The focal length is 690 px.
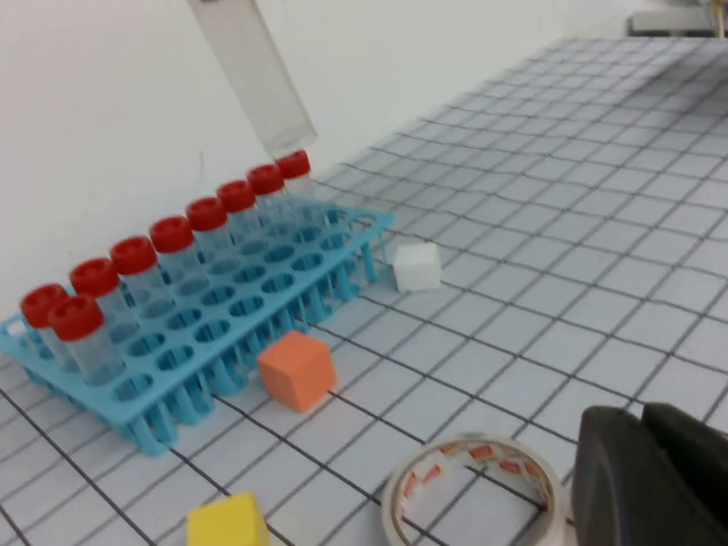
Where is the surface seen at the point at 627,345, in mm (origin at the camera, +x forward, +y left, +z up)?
(460, -172, -43)

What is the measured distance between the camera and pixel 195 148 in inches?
28.68

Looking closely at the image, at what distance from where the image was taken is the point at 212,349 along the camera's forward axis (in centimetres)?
45.6

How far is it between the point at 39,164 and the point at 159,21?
0.18 metres

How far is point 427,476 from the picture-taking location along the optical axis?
387 millimetres

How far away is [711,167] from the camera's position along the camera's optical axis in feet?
2.17

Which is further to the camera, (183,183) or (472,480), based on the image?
(183,183)

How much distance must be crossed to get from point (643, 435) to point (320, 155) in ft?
2.58

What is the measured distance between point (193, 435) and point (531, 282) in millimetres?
278

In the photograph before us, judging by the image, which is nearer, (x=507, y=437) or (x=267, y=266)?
(x=507, y=437)

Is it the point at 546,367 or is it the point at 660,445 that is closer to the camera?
the point at 660,445

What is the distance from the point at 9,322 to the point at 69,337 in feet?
0.57

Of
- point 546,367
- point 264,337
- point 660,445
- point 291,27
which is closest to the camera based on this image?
point 660,445

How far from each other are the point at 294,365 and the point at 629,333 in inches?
8.91

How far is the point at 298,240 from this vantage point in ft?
1.96

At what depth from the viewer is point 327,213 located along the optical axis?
61.7 cm

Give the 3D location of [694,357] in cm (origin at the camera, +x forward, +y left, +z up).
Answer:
(43.8, -20.5, -4.9)

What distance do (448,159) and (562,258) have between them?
0.28 meters

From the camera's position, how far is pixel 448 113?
0.96m

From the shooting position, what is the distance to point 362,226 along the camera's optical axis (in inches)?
25.10

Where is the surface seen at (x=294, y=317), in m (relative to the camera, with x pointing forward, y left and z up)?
(0.538, 0.057, -0.030)

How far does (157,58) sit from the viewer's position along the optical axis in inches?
26.59

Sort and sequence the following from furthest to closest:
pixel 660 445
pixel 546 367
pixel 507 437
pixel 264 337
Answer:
pixel 264 337 > pixel 546 367 > pixel 507 437 > pixel 660 445
